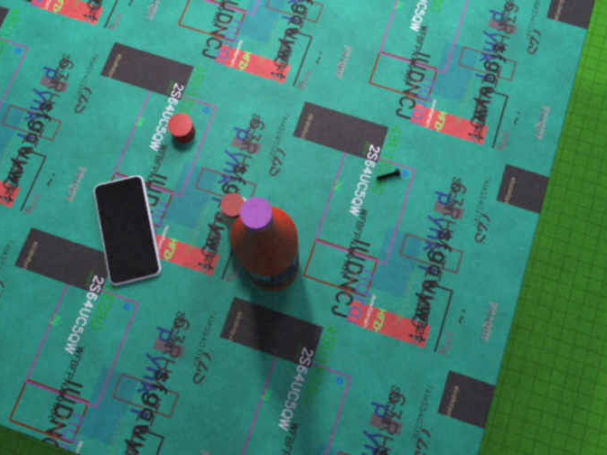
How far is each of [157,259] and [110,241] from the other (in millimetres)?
73

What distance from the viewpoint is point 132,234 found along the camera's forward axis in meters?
0.852

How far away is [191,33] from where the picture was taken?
93.2 centimetres

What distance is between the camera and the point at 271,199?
872 millimetres

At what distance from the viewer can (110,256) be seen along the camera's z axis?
2.770 ft

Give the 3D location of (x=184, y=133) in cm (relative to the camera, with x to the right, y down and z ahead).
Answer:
(-17.2, -13.7, 86.3)

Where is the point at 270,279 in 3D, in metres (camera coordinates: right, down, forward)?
(-0.040, 0.063, 0.723)

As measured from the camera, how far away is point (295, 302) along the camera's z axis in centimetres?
83.8

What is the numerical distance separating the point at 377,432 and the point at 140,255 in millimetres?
408

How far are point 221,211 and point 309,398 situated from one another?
0.918ft

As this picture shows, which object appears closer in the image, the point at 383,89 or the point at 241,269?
the point at 241,269

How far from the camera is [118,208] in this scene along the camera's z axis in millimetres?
860

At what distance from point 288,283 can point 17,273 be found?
0.389 metres

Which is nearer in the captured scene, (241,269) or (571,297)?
(241,269)

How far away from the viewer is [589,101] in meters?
1.690

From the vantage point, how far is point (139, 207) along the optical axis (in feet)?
2.824

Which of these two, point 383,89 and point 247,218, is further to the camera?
point 383,89
